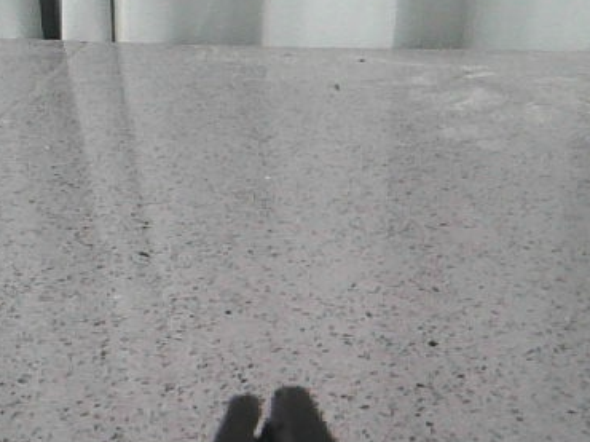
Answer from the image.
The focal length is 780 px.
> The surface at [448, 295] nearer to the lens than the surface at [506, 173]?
Yes.
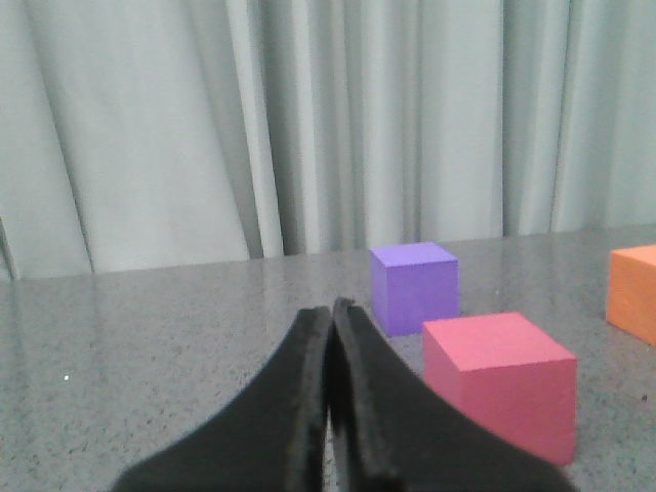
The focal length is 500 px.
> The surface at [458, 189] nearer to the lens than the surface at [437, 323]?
No.
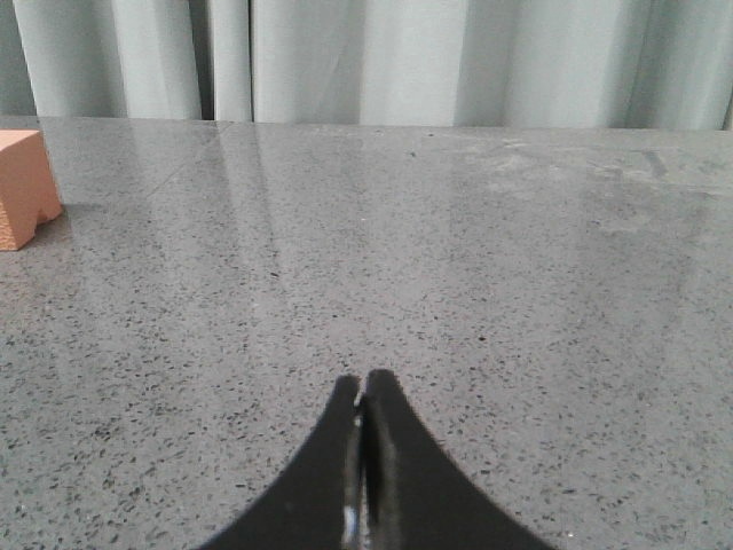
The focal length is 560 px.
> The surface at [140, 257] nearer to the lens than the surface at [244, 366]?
No.
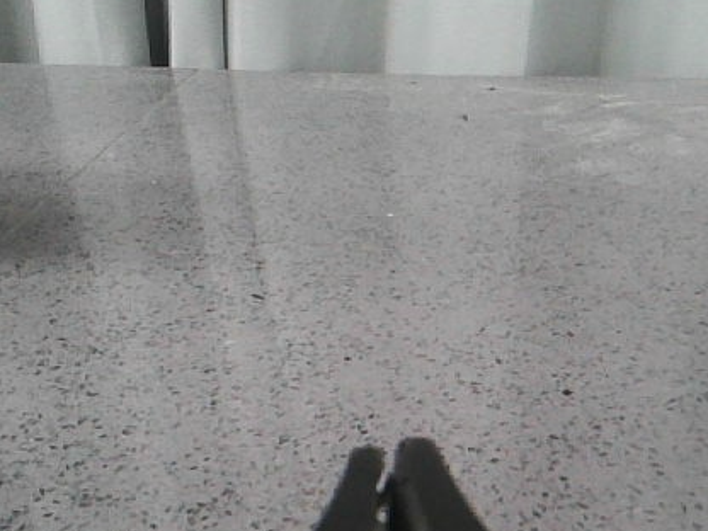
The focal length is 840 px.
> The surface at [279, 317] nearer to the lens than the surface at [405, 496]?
No.
